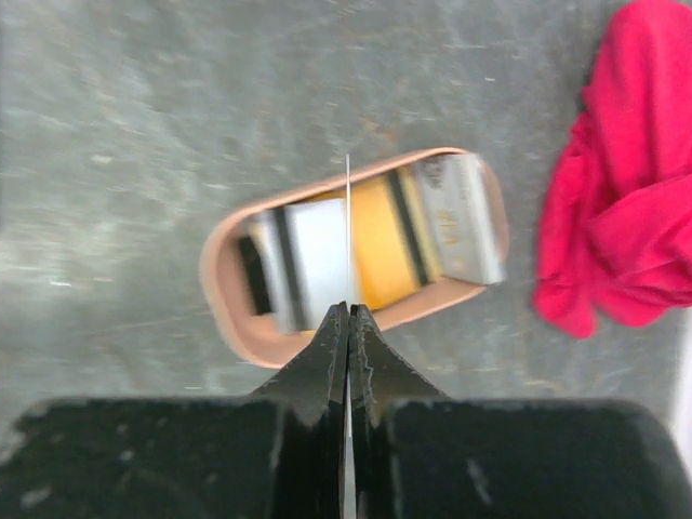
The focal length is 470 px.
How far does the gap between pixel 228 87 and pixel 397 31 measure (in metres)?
0.117

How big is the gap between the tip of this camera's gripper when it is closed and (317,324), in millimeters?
169

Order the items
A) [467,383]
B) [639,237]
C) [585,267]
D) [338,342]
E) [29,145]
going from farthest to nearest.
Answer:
[467,383]
[585,267]
[639,237]
[29,145]
[338,342]

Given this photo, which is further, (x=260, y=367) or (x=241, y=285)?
(x=260, y=367)

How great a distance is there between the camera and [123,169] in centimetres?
28.2

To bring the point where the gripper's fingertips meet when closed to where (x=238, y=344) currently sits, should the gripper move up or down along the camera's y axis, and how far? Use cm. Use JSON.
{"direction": "down", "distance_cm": 3.4}

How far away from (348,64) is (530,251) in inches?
7.86

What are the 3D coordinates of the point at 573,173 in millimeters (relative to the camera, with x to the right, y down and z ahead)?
(171, -65, 347)

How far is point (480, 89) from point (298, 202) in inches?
6.14

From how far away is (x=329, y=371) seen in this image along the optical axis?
9.0 centimetres

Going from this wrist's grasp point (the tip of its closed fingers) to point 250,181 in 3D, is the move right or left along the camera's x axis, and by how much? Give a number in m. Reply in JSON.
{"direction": "left", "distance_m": 0.063}

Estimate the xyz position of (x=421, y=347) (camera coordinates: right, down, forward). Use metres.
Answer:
(0.058, 0.068, 0.360)

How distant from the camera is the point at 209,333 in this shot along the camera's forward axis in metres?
0.315

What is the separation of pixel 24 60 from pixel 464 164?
255 millimetres

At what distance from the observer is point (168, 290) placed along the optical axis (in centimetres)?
30.3

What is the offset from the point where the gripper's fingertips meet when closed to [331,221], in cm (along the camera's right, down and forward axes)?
(-1.0, -4.2, 15.0)

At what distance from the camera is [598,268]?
0.346 meters

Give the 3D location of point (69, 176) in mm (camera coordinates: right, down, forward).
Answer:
(-162, -48, 275)

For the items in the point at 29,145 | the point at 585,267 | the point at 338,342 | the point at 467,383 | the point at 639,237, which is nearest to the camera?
the point at 338,342

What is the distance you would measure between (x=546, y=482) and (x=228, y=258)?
0.281 m

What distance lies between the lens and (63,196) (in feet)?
0.907

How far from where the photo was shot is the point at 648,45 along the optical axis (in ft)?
0.996

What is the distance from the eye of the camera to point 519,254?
0.367m

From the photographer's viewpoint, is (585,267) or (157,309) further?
(585,267)

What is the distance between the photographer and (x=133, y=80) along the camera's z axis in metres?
0.274

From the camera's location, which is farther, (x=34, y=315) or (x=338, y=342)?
(x=34, y=315)
